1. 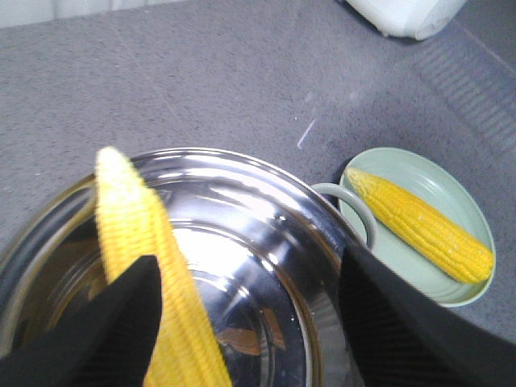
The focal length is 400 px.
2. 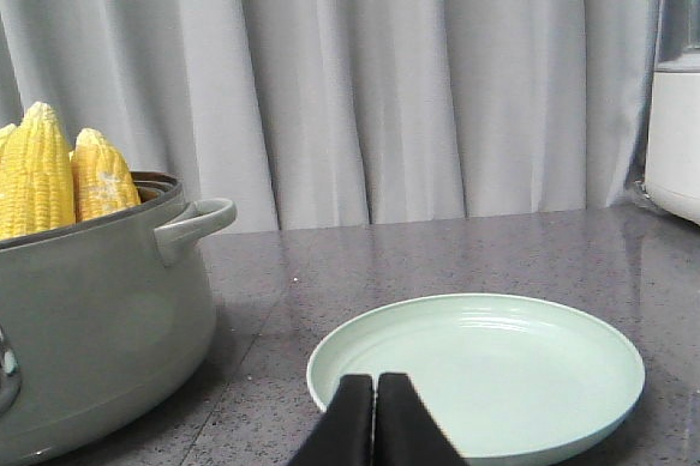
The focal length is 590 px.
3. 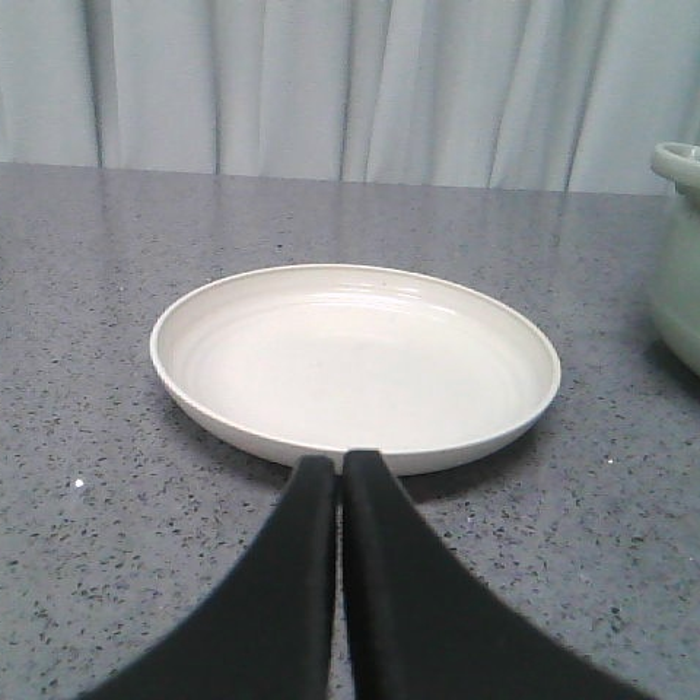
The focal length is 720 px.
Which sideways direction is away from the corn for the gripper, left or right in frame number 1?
Left

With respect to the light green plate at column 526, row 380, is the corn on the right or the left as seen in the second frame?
Left

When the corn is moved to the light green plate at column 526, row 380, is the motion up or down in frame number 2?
Down

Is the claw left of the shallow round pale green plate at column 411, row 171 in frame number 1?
Yes

